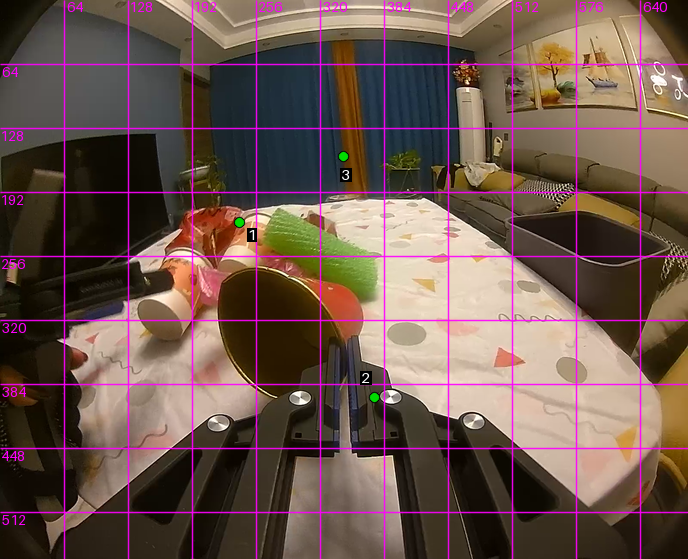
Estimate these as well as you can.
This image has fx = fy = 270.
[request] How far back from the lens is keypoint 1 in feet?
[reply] 1
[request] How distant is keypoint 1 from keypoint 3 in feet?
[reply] 10
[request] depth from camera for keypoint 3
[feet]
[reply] 10
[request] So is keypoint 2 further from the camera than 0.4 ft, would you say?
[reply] nope
